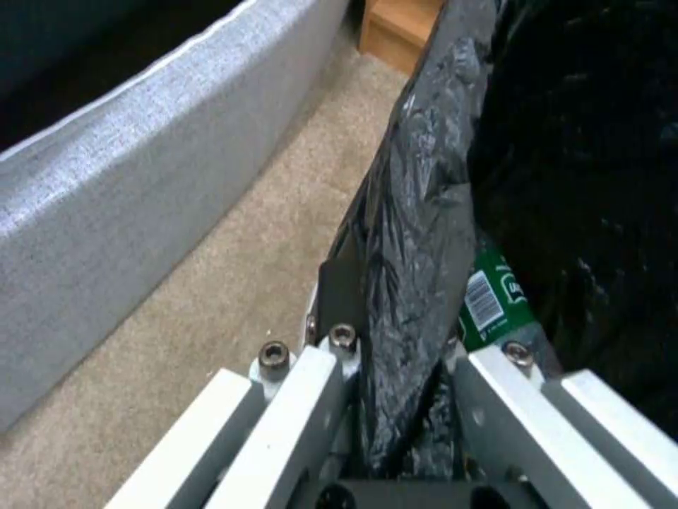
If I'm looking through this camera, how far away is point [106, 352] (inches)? 14.7
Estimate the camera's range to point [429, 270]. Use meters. 0.098
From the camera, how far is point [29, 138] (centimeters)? 24.7
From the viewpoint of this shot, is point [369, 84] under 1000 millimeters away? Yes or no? Yes
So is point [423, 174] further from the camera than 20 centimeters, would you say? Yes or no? No
